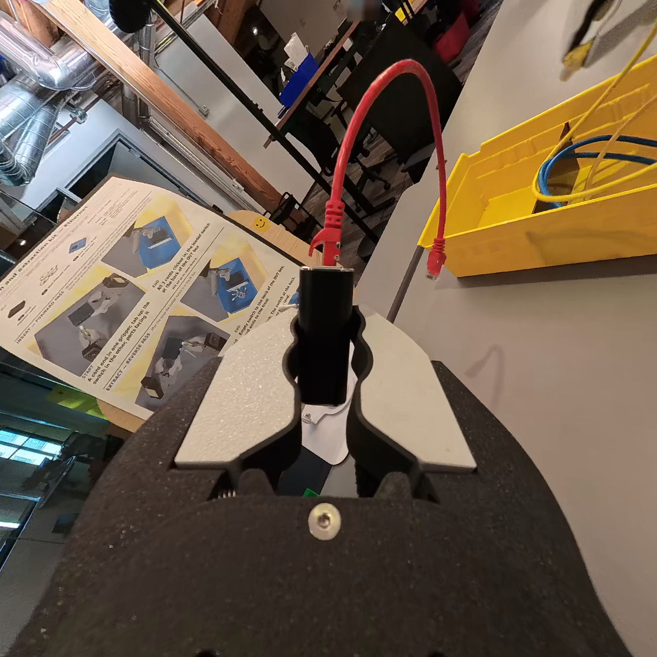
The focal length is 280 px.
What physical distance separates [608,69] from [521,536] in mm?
873

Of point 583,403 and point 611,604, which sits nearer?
point 611,604

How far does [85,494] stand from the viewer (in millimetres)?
4477

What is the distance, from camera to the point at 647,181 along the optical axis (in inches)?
13.33

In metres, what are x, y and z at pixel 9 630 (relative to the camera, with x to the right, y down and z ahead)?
(-2.839, 2.684, 2.453)

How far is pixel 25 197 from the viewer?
9.134ft

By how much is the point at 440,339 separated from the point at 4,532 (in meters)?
5.753

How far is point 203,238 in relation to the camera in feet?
1.293

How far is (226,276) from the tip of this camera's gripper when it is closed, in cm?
29.5

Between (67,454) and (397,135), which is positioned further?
(67,454)

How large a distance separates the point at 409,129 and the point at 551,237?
47.26 inches

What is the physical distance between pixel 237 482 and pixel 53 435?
6.960 m

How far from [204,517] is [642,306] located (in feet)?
1.361

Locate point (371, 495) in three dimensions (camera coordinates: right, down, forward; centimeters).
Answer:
(5.8, 22.7, 37.5)

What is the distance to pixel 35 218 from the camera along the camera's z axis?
287.2cm

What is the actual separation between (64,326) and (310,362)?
388mm

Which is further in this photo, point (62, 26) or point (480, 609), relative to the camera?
point (62, 26)

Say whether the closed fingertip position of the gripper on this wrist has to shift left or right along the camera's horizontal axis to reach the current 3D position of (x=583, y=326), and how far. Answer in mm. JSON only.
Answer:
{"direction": "right", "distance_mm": 285}

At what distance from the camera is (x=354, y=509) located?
0.051 metres

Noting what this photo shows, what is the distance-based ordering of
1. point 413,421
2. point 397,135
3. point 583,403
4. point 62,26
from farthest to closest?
point 62,26
point 397,135
point 583,403
point 413,421

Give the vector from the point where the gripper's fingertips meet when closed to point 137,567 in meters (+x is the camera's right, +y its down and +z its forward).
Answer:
(-0.029, 0.046, -0.100)

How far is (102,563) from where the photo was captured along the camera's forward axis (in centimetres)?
4.7

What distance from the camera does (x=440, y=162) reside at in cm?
22.4

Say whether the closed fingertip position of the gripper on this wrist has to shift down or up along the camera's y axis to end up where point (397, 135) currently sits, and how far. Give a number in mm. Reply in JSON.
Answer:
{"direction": "up", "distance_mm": 850}

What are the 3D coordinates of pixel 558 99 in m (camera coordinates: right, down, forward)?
(0.491, -0.488, 0.588)

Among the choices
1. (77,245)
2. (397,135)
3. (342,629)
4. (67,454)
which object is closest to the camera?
(342,629)

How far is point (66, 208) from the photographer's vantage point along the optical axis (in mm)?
3114
